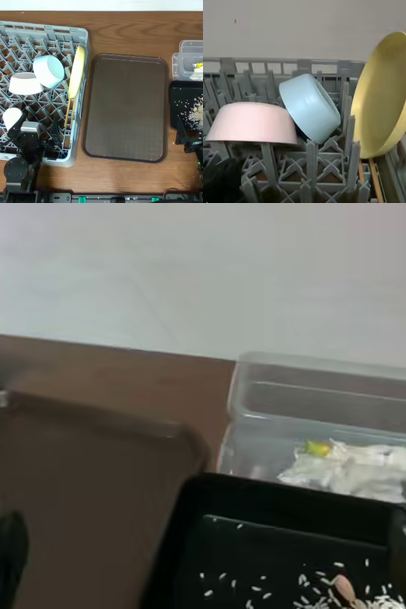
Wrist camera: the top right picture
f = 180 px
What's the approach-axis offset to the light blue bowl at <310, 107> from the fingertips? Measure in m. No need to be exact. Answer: 0.15 m.
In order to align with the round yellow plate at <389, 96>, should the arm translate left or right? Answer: Right.
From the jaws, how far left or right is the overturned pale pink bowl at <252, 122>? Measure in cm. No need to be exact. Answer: Left: 8 cm.
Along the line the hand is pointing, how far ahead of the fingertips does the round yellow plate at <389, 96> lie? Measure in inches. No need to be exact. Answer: 7 in.
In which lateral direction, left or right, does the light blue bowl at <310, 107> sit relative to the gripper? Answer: Left.
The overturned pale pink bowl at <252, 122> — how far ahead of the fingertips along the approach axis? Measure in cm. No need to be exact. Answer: 11 cm.
